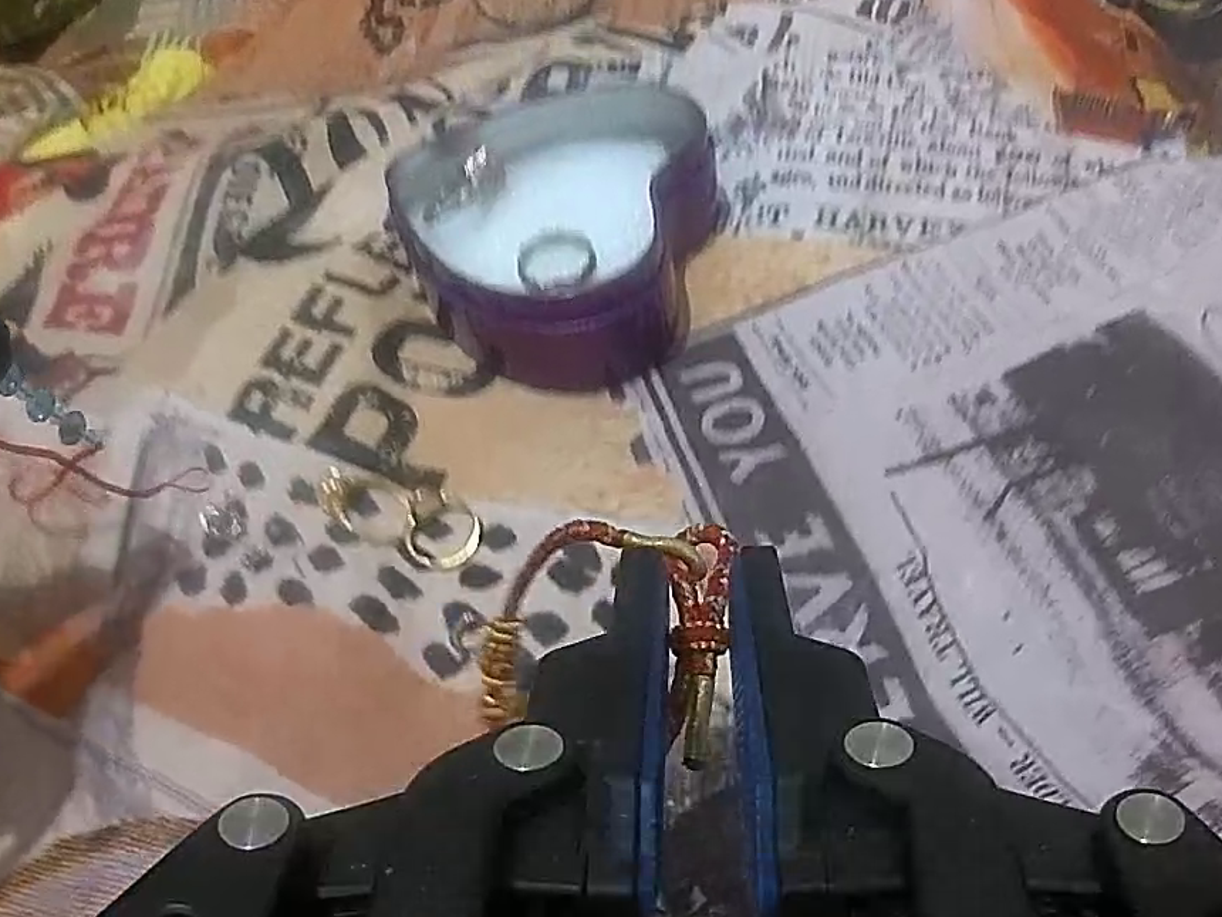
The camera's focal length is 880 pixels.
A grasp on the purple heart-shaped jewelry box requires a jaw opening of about 0.089 m.
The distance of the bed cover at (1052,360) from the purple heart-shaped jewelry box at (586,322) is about 0.122 m.
